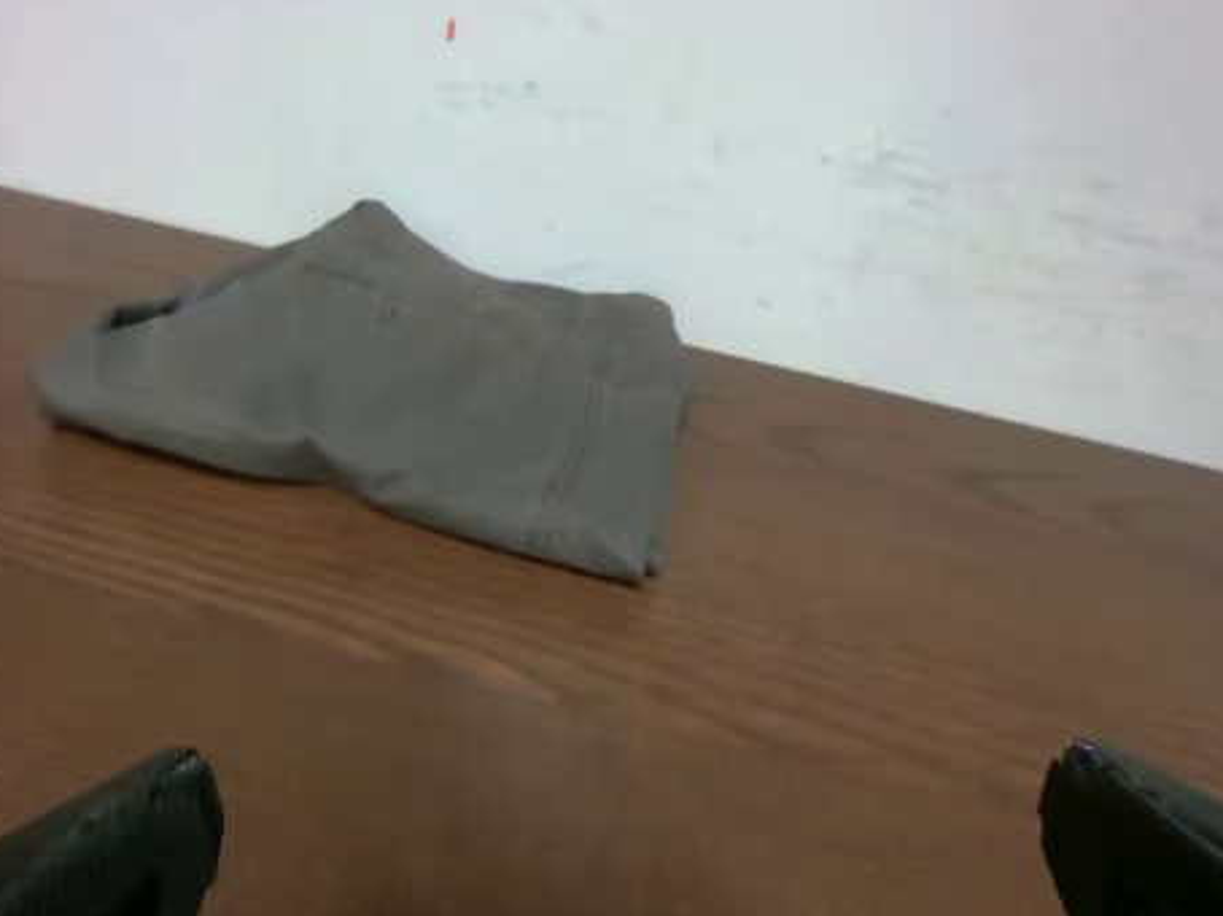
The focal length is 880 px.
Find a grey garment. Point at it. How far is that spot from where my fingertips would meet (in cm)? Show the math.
Where the fingertips would meet: at (624, 791), depth: about 9.5 cm
Grey garment: at (367, 370), depth: about 41.1 cm
Forward = object depth - fingertip depth = 41.1 - 9.5 = 31.6 cm
Right of the fingertips: about -12.4 cm
Down from the fingertips: about -8.6 cm
Distance = sqrt(forward^2 + right^2 + down^2) = sqrt(31.6^2 + (-12.4)^2 + (-8.6)^2) = 35.0 cm
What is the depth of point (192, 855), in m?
0.090
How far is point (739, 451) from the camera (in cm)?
49.7
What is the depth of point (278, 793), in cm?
26.6
